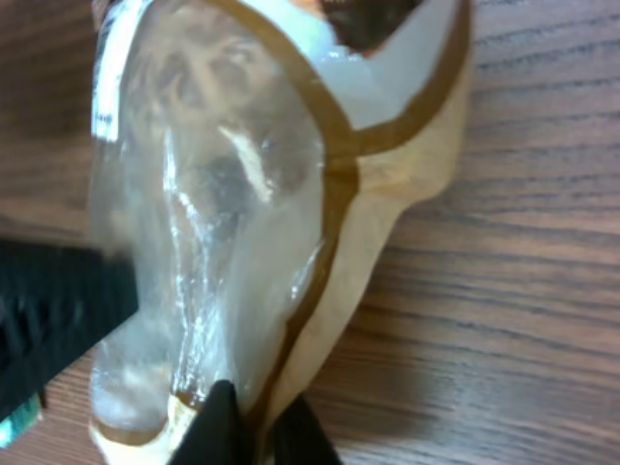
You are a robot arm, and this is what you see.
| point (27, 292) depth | 10.7 centimeters |
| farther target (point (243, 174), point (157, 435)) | Point (157, 435) |
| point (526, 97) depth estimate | 13.5 centimeters |
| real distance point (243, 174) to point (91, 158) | 8.0 centimeters |
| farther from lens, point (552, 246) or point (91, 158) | Point (91, 158) |
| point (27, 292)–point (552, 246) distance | 14.6 centimeters |
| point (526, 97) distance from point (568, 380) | 8.9 centimeters |
